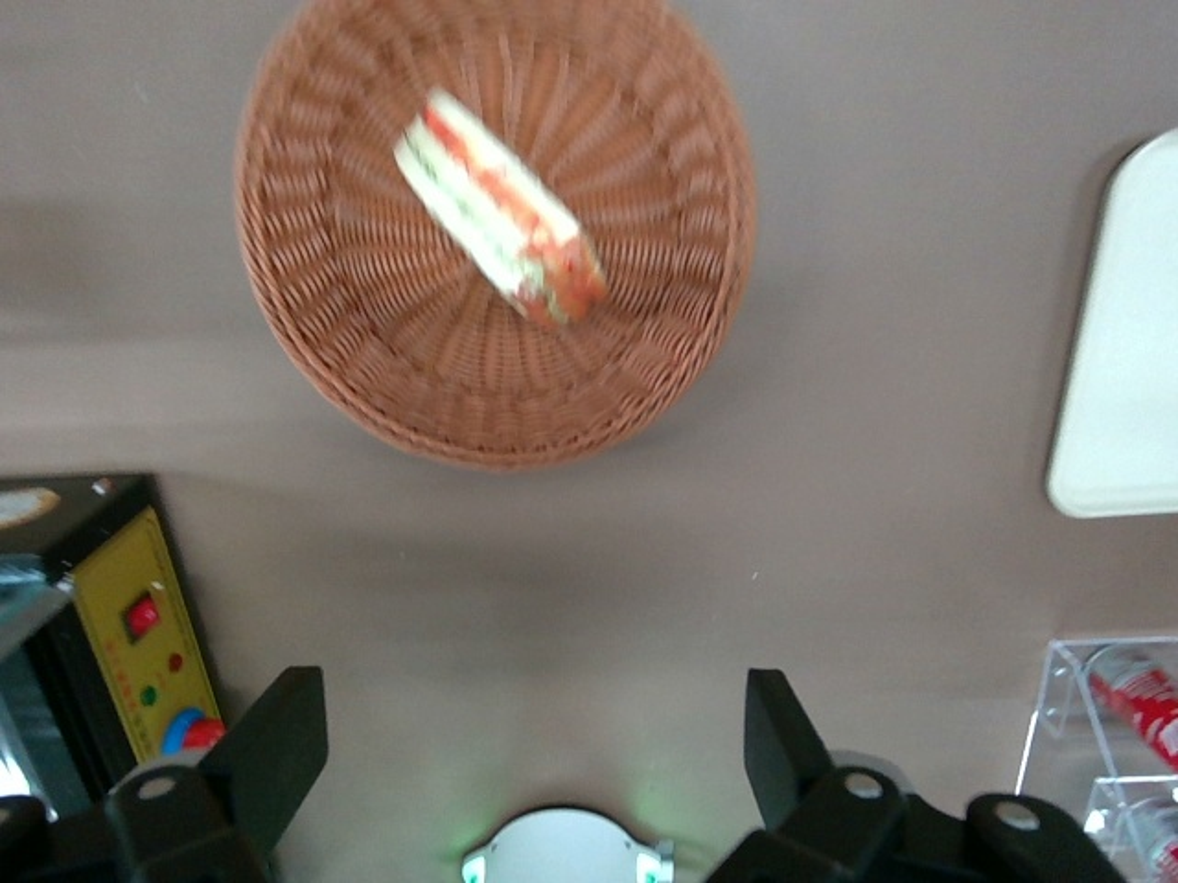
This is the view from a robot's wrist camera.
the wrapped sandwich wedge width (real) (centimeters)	5
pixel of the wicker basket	x=334, y=352
